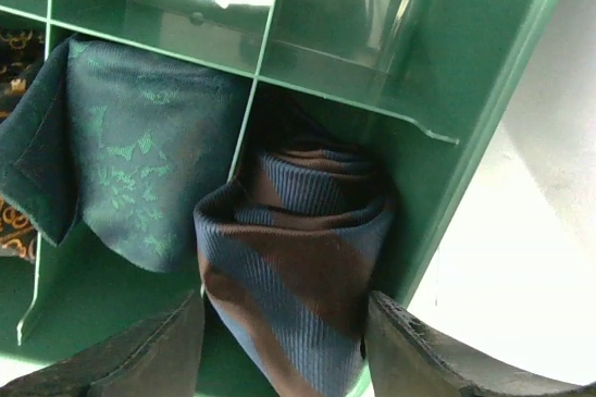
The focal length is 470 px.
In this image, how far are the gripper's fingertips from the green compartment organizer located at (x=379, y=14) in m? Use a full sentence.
The distance from the fingertips to the green compartment organizer located at (x=379, y=14) is 0.121 m.
